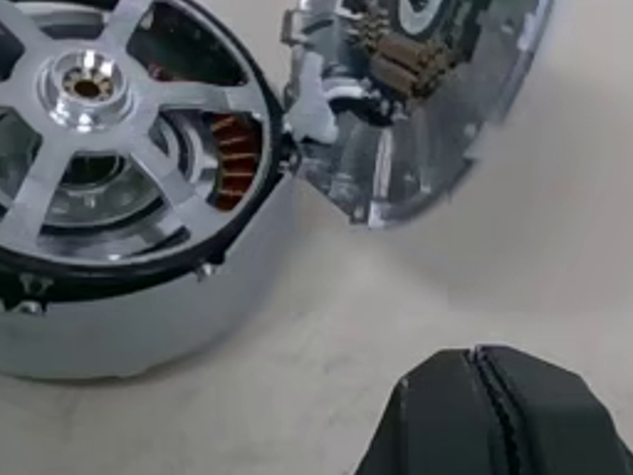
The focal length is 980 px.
- what is distance of the silver motor housing at <60, 317> to the camera
- around 184 millimetres
- Guess how far the spoked rotor at <85, 100> is from the lens.
- around 195 millimetres
- Does the spot at <258, 100> fall at a range of less than 90 millimetres from the camera? Reply YES or NO.
- NO
